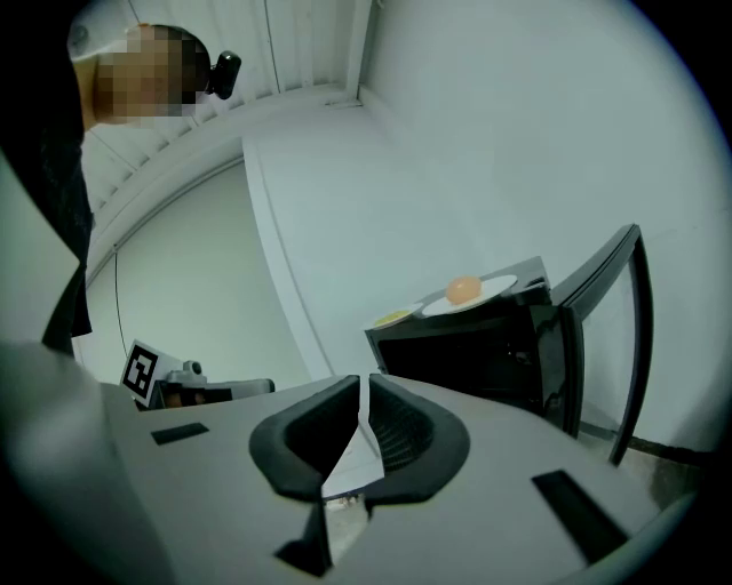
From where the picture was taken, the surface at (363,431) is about 73.9 cm away.
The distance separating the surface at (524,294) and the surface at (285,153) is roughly 138.3 cm.
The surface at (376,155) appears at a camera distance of 95.3 cm.
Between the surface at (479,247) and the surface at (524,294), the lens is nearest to the surface at (524,294).
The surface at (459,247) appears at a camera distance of 90.0 cm.
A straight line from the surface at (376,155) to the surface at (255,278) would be 107.9 cm long.
